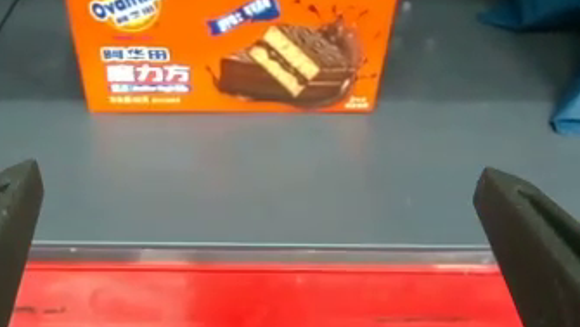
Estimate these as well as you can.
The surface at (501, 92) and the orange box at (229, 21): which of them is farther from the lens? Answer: the surface at (501, 92)
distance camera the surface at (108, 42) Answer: 32.1 cm
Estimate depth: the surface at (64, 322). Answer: 25.6 cm
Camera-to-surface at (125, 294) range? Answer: 25.5 cm
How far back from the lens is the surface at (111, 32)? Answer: 31.9 cm
